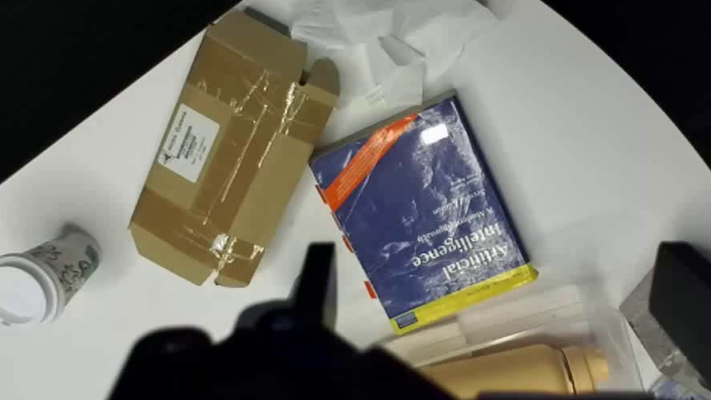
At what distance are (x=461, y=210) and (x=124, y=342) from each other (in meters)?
0.50

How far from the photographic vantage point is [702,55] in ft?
4.06

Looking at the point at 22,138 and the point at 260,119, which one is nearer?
the point at 260,119

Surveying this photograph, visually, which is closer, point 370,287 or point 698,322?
point 698,322

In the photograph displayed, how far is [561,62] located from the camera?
620 mm

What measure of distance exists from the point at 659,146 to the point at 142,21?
4.058 ft

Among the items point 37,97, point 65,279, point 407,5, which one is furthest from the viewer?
point 37,97

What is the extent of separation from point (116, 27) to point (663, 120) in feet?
4.22

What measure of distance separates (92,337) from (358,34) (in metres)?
0.55

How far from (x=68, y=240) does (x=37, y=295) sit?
0.321 feet

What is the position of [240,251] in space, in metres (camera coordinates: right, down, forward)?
(-0.131, 0.060, 0.682)

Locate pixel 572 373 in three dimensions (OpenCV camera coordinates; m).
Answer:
(0.254, 0.203, 0.675)

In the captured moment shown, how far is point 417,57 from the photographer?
62.9 centimetres

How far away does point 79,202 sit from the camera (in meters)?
0.76

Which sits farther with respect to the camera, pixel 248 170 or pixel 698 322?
pixel 248 170

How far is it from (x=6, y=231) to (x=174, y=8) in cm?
82.2

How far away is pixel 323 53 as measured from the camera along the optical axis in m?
0.63

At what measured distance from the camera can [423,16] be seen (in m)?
0.60

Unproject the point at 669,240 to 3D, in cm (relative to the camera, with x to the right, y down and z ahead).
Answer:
(36.5, 4.7, 66.3)

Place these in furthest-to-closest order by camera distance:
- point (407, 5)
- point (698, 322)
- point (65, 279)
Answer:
point (65, 279), point (407, 5), point (698, 322)

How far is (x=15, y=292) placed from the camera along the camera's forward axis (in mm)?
666

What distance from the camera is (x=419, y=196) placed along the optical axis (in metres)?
0.67

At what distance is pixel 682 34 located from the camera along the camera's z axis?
1.23 m
